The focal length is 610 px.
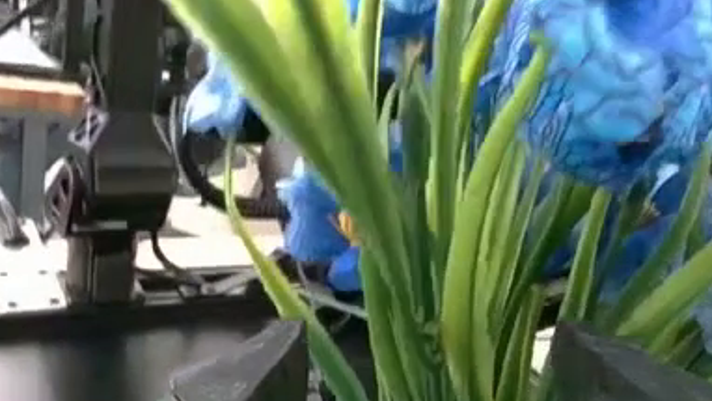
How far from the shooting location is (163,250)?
0.637 m

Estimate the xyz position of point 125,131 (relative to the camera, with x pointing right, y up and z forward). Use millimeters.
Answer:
(-180, 53, 487)

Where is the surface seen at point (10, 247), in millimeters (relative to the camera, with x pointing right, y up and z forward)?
(-330, -45, 587)

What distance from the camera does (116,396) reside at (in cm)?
44.0

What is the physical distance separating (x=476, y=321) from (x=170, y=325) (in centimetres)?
48.3

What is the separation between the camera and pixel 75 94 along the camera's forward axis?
1.471 meters

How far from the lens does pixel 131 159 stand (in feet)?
1.591

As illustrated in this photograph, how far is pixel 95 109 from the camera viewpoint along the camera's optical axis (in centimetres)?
49.4

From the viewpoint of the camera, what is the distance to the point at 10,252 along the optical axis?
1.885ft

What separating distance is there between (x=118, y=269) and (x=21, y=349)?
9.5 cm

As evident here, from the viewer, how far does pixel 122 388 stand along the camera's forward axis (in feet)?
1.471

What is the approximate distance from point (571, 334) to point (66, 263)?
0.572 metres

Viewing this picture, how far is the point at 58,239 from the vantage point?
615mm

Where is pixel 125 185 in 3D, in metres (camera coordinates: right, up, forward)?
(-0.181, 0.011, 0.485)

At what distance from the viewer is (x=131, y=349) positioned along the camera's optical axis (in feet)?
1.629
